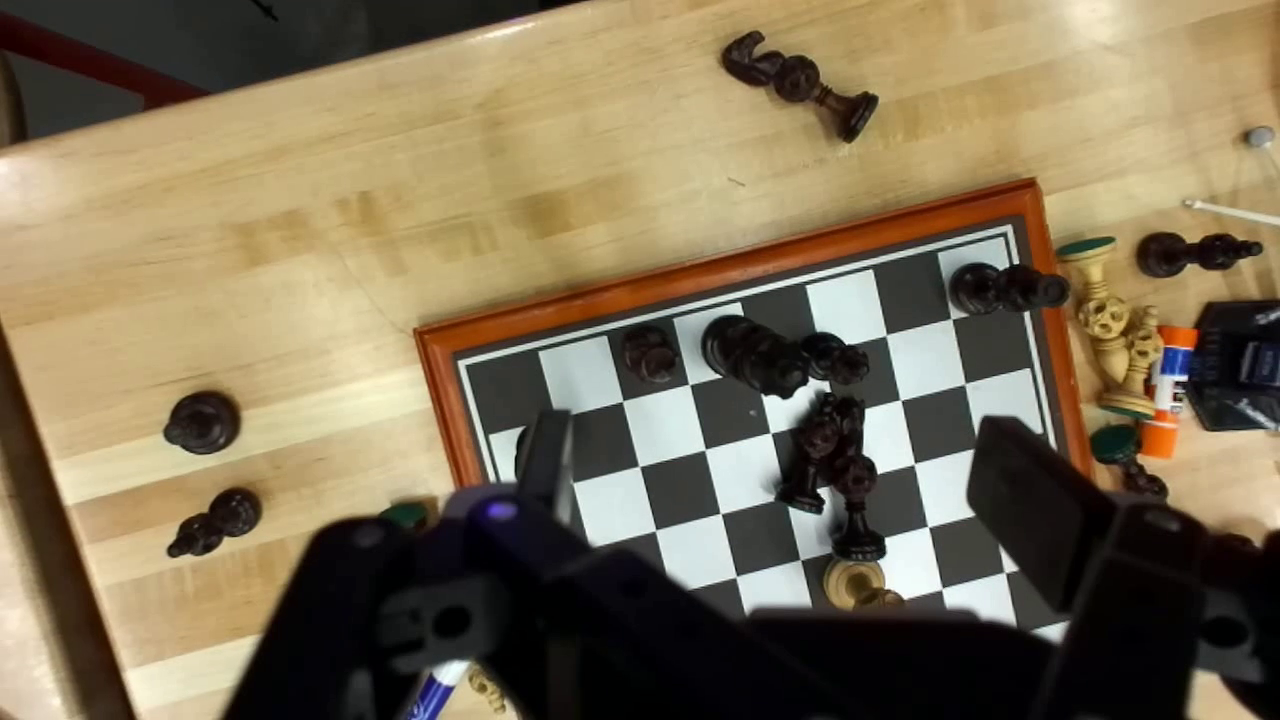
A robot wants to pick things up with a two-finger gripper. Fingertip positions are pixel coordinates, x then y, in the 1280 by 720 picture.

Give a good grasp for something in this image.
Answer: [[189, 373], [226, 467]]

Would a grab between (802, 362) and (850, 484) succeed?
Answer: No

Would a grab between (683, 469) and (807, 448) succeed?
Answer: No

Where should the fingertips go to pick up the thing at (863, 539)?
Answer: [[755, 479], [886, 466]]

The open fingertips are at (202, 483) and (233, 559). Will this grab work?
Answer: Yes

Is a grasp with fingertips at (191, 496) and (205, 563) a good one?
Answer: Yes

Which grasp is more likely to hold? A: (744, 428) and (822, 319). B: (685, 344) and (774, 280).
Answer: A

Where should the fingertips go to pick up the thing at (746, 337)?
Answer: [[724, 394], [810, 327]]

